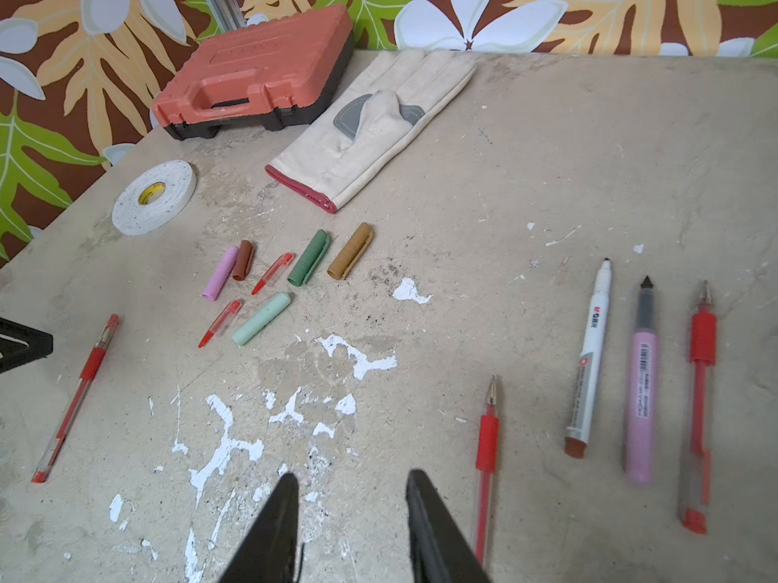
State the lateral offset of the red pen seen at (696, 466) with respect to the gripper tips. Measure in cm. right: 17.5 centimetres
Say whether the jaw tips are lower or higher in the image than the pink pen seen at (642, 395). lower
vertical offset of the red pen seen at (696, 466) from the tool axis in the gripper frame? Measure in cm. down: 5.9 centimetres
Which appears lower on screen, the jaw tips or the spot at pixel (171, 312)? the jaw tips
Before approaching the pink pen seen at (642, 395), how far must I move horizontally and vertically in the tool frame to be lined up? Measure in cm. right: 16.1 centimetres, down: 3.9 centimetres
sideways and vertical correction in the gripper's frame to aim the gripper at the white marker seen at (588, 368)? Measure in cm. right: 14.2 centimetres, down: 3.6 centimetres
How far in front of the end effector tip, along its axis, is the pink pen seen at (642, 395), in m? 0.083 metres
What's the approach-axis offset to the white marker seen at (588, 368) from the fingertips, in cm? 10.2 centimetres
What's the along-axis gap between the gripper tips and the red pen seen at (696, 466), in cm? 5.6 centimetres
